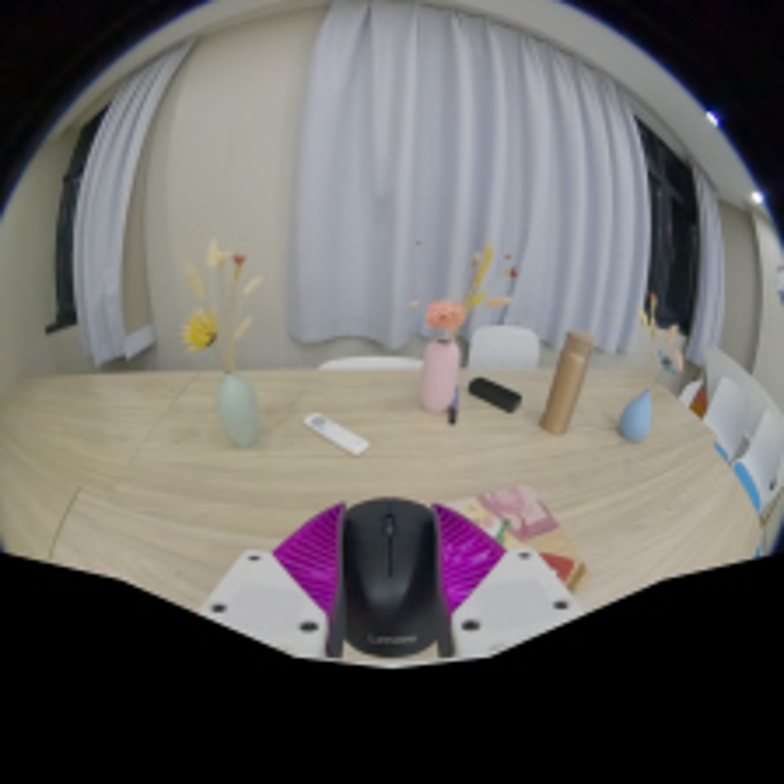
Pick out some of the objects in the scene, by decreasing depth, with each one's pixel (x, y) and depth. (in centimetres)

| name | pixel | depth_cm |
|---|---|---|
| white chair | [498, 348] | 119.1 |
| pink vase | [442, 358] | 56.4 |
| white remote control | [327, 428] | 54.4 |
| blue vase | [635, 421] | 51.4 |
| brown bottle | [575, 355] | 49.3 |
| green vase | [236, 404] | 43.4 |
| colorful book | [512, 516] | 39.0 |
| yellow flower | [201, 327] | 37.4 |

